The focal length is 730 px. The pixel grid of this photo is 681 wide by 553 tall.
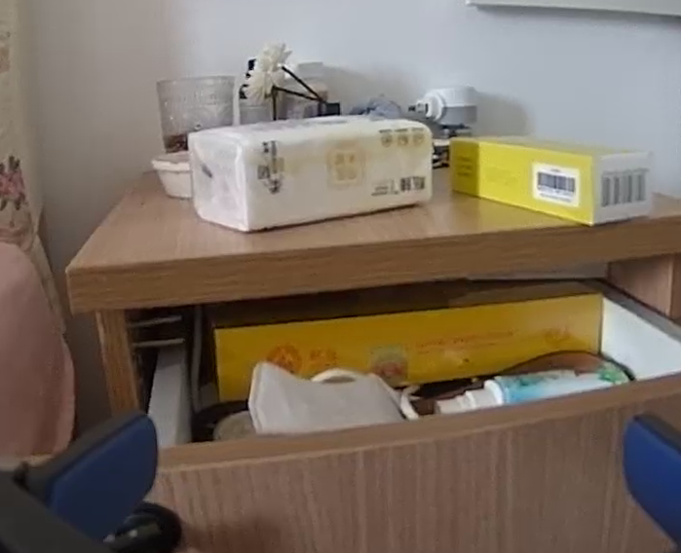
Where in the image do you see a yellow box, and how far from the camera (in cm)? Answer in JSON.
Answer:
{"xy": [404, 345], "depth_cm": 45.8}

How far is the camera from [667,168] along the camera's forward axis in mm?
896

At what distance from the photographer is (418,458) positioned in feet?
0.759

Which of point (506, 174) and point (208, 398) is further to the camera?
point (506, 174)

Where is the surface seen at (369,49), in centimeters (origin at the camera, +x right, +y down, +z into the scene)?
(3.1, -25.9, 79.7)

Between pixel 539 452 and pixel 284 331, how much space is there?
0.724ft

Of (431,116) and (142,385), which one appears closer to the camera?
(142,385)

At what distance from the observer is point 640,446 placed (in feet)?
0.405

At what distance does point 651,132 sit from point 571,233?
1.885 ft

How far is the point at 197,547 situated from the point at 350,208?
0.259m

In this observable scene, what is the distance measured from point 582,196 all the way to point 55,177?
600 mm

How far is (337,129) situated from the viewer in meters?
0.431

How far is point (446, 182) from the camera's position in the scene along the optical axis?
0.560 meters

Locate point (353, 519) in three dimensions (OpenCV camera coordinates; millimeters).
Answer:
(3, 82, 234)

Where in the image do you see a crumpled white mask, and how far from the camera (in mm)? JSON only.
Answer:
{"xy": [321, 398], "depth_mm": 398}

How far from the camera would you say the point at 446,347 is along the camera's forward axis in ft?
1.528

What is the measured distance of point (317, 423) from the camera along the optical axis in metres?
0.385

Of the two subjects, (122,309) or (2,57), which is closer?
(122,309)

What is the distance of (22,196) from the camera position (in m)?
0.673

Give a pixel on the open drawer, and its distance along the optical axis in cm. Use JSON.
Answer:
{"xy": [531, 471], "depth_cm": 24.2}

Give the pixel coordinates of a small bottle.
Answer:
(546, 386)
